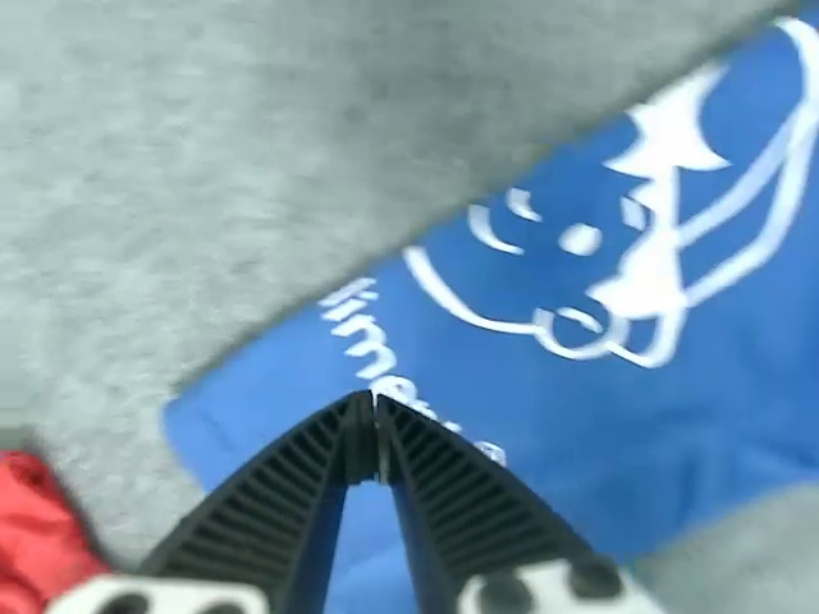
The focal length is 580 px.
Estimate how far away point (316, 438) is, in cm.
11.4
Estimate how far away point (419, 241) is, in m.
0.207
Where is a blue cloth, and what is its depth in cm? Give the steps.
Location: (607, 325)
Endpoints: (481, 203), (674, 536)
Span in pixels = √((674 − 481)² + (536 − 203)²) = 385 px
Actual span ≈ 14.7 cm
Depth = focal length × actual span / span in pixels = 580 × 14.7 / 385 = 22.1 cm
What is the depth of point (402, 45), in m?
0.196
